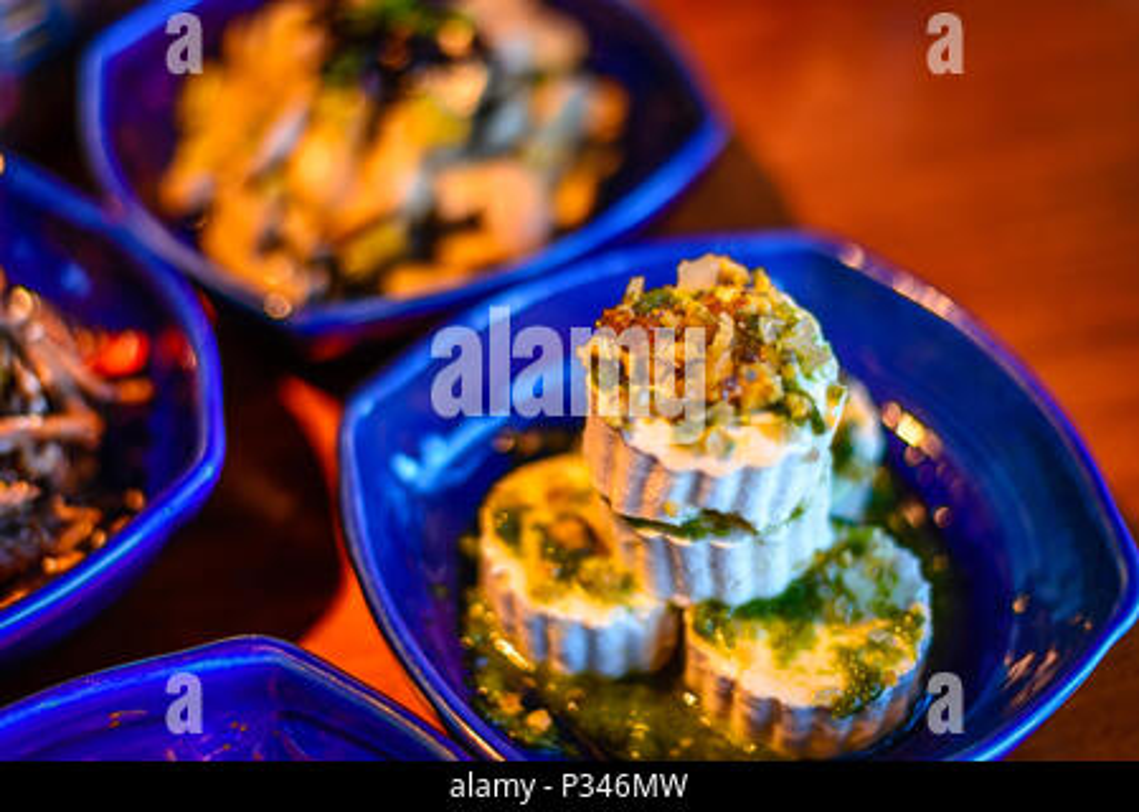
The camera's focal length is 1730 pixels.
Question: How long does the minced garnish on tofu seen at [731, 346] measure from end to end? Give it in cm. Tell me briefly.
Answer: 3.4 cm end to end.

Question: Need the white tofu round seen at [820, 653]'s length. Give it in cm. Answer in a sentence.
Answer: I make the white tofu round seen at [820, 653] about 3.7 cm.

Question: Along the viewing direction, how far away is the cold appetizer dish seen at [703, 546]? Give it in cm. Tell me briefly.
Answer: Close to 25.1 cm.

